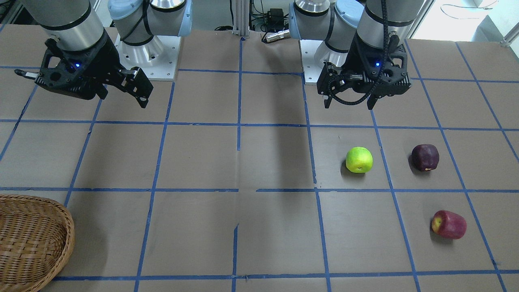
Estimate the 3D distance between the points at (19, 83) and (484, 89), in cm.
173.8
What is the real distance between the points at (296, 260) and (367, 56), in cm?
55.2
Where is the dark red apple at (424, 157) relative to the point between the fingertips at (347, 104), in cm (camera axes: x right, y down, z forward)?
32.1, 12.0, 27.1
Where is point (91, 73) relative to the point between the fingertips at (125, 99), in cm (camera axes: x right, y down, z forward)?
0.5, -2.0, -12.8
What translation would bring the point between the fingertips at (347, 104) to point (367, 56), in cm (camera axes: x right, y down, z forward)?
-1.5, -5.5, -14.9
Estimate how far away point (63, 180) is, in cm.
83.8
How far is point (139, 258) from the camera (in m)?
0.743
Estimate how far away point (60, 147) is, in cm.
89.8
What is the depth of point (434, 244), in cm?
79.9
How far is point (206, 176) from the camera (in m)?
0.869
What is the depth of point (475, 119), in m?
1.034
